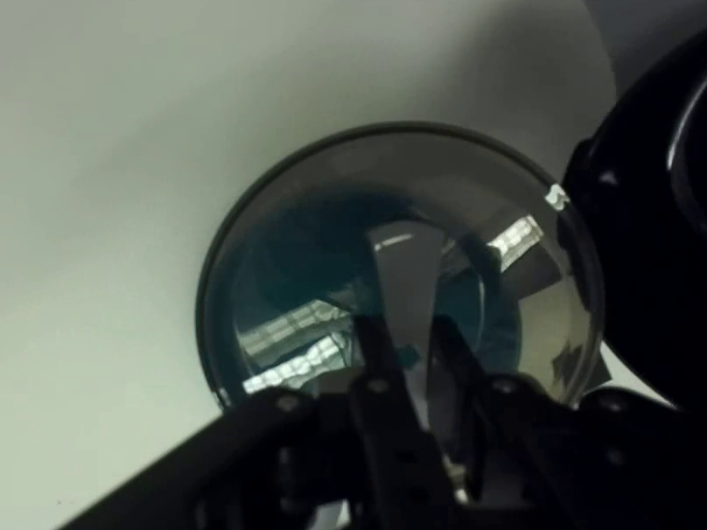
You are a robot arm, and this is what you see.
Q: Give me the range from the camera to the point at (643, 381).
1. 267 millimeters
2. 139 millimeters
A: 1
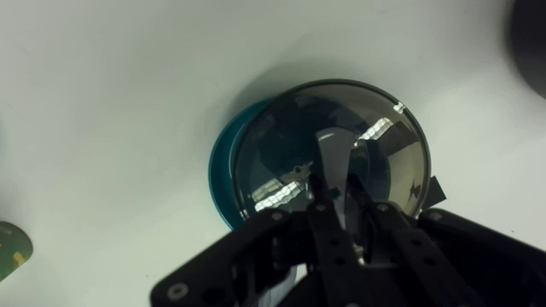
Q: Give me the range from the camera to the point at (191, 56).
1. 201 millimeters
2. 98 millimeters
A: 1
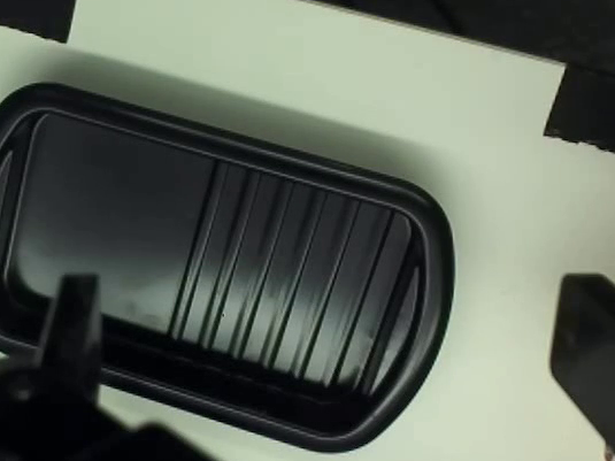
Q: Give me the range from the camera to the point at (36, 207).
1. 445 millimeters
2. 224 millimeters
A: 1
